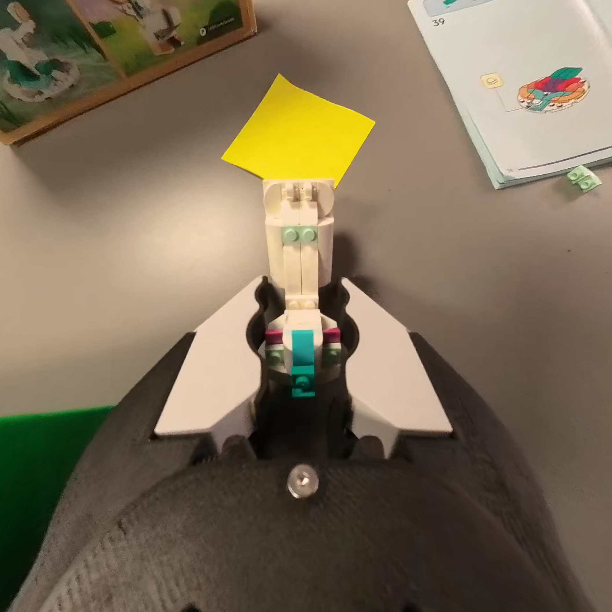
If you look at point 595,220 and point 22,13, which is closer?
point 22,13

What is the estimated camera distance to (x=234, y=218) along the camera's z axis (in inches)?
6.47

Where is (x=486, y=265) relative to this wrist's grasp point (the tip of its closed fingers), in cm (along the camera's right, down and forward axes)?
(11.0, -0.9, 0.5)

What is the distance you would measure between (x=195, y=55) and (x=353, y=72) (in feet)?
0.378

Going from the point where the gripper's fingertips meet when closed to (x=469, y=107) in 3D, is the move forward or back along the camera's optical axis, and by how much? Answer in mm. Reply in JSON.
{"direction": "forward", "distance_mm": 26}

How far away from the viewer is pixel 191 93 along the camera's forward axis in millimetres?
185

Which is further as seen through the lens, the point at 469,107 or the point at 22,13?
the point at 469,107

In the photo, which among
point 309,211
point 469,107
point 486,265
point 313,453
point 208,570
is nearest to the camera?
point 208,570

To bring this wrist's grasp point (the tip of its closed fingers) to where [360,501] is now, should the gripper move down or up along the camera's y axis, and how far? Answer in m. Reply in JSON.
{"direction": "down", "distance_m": 0.051}

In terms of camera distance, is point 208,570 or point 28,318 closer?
point 208,570

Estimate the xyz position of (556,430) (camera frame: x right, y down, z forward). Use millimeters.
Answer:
(133, 66, 137)

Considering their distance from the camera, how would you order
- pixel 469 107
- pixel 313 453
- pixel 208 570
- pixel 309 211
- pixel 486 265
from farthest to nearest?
pixel 469 107
pixel 486 265
pixel 313 453
pixel 309 211
pixel 208 570

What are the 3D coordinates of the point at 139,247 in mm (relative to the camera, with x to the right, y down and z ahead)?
(-104, -37, 161)

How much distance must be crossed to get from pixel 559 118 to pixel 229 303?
248 mm

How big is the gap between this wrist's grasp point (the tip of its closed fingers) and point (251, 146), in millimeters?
104

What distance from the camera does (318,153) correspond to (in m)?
0.174

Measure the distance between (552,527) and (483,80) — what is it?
0.904ft

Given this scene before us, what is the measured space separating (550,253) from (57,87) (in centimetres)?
32.4

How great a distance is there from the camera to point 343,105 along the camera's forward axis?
0.182 metres

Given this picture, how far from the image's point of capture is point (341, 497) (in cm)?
4.8

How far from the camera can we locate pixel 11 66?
0.145 metres

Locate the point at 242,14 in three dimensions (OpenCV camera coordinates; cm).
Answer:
(-4.5, -20.4, 18.0)

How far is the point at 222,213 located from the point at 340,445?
155 mm

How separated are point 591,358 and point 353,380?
16.2 cm

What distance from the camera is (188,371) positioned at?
78mm

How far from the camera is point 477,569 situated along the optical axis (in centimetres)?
4.0

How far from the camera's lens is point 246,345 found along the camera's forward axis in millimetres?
87
